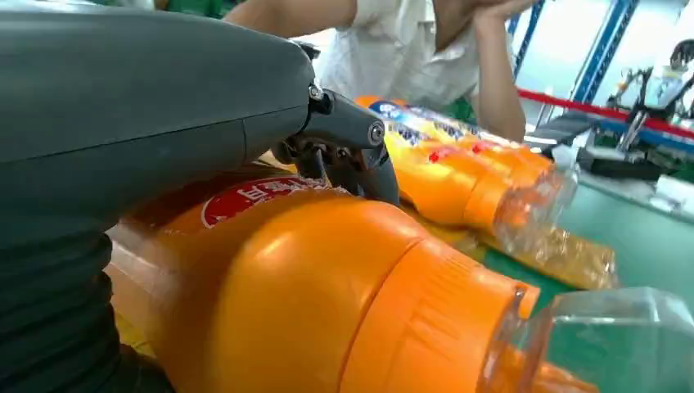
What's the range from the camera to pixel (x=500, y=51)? 52.6 cm.
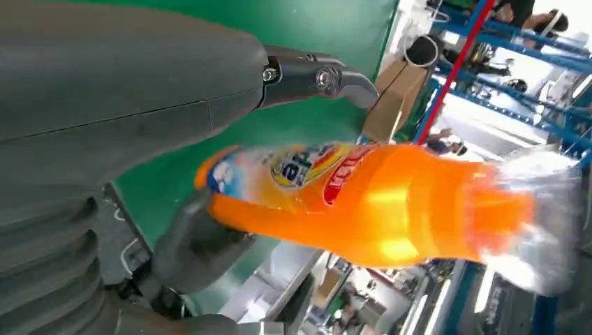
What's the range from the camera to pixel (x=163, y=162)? 37.5 cm.
